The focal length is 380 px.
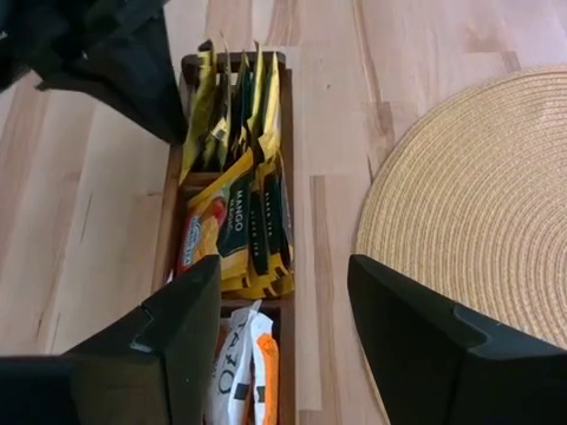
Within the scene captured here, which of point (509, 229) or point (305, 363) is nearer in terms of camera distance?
point (305, 363)

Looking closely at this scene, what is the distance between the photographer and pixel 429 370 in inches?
2.76

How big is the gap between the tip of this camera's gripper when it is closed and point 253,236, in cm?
7.9

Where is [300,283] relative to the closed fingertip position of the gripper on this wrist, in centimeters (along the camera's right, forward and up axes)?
(0.8, 14.6, -2.9)

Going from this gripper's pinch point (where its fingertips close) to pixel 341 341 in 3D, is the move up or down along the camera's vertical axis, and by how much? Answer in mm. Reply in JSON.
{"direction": "down", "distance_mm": 62}

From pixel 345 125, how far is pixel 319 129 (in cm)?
2.0

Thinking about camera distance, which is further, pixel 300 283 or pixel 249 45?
pixel 249 45

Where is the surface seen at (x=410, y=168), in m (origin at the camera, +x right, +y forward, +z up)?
(0.092, 0.286, 0.032)

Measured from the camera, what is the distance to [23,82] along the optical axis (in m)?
0.325

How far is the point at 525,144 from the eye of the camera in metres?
0.293

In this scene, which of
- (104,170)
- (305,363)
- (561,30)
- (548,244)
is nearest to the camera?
(305,363)

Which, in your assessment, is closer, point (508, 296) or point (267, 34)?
point (508, 296)

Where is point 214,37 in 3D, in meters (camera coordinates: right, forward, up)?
(-0.063, 0.341, 0.158)

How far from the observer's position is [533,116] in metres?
0.302

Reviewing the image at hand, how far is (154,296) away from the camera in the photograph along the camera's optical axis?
0.076m

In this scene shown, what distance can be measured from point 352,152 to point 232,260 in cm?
15.0

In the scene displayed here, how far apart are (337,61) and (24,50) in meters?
0.233

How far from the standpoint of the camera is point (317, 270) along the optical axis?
0.849 ft

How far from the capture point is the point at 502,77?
0.317 metres

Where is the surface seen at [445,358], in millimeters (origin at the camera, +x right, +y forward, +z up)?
(27, 65, -24)

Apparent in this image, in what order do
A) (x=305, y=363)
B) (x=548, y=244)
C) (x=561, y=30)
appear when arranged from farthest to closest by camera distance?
(x=561, y=30), (x=548, y=244), (x=305, y=363)

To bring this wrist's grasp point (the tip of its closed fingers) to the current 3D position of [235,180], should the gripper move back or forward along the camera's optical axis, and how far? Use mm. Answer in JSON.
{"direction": "forward", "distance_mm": 92}

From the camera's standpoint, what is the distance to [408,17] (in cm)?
34.5

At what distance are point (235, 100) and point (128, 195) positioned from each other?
120 millimetres

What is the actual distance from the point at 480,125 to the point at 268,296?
0.219 metres

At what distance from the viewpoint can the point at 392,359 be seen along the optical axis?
0.271 feet

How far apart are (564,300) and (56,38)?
1.058ft
